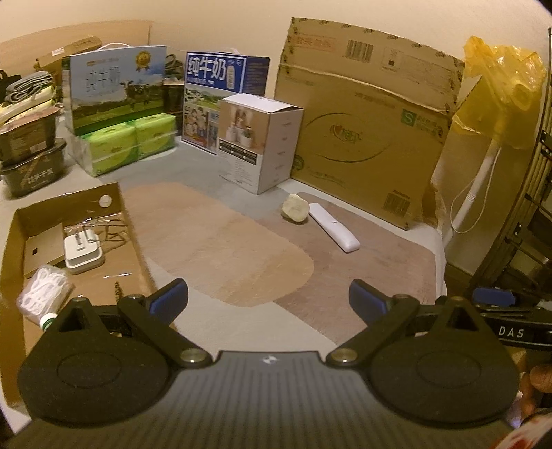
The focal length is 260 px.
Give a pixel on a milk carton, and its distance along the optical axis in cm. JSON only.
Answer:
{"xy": [220, 79], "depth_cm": 56.0}

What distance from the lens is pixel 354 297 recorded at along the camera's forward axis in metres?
0.128

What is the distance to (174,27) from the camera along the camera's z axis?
4.294ft

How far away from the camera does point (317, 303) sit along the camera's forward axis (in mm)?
347

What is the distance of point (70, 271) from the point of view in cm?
28.9

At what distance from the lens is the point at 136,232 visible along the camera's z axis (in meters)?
0.395

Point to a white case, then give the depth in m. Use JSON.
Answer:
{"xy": [82, 254], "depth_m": 0.296}

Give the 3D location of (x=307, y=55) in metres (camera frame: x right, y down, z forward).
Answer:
(0.083, -0.359, 0.481)

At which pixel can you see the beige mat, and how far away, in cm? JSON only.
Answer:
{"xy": [241, 248], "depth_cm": 41.2}

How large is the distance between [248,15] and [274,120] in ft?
3.472

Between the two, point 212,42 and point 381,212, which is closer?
point 381,212

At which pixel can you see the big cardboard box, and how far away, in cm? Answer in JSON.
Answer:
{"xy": [365, 114], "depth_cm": 46.9}

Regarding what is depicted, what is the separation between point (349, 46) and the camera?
1.401 ft

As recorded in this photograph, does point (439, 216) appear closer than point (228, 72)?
No

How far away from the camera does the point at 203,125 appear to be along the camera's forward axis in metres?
0.660

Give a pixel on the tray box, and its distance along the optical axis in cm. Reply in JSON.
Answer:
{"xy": [113, 276], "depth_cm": 31.2}

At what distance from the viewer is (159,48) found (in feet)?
1.719

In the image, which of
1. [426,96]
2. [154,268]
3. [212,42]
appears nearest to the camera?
[154,268]

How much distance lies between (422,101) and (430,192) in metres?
0.421

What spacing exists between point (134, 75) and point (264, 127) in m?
0.384

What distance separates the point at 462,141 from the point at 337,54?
2.508 ft

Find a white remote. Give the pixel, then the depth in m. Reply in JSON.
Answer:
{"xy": [333, 226], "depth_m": 0.480}

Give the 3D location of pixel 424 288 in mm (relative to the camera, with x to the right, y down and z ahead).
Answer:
(279, 126, 392)
